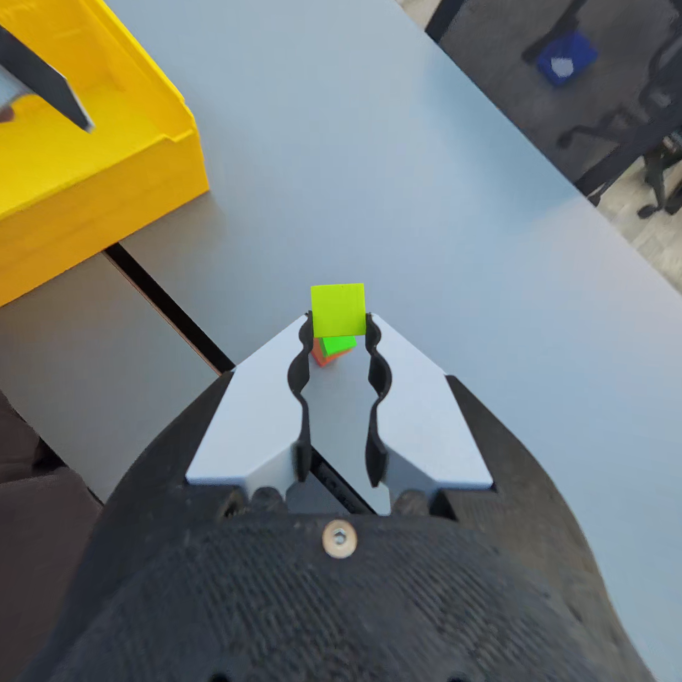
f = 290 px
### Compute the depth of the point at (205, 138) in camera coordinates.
approximately 0.370 metres

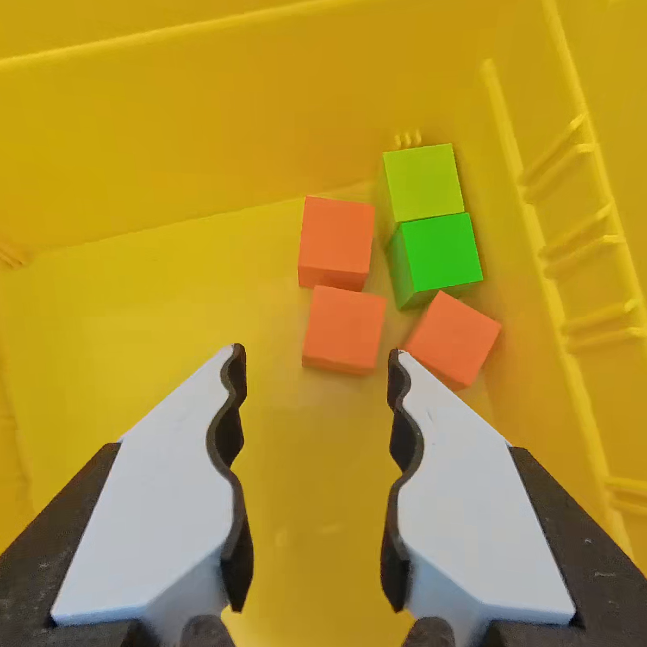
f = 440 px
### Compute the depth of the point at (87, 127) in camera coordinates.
approximately 0.134 metres

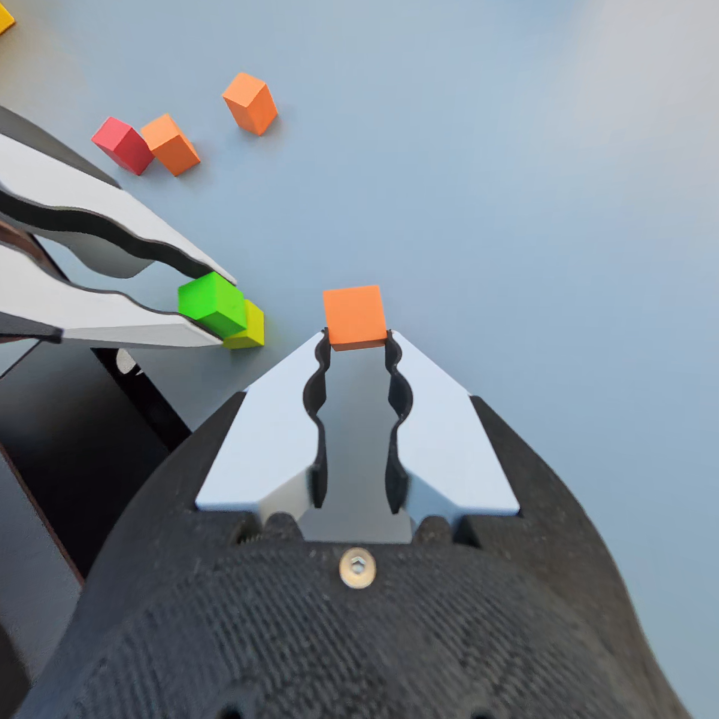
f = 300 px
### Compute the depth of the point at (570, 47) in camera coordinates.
approximately 0.231 metres

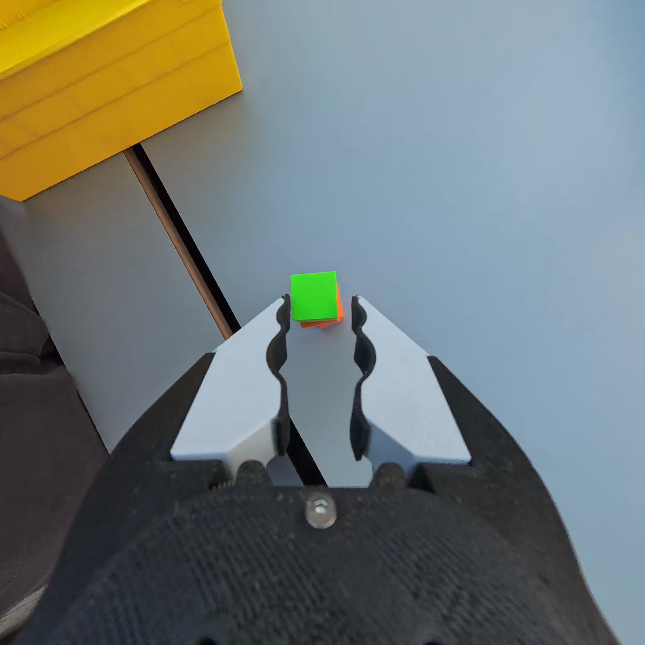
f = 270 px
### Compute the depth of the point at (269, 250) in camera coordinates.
approximately 0.276 metres

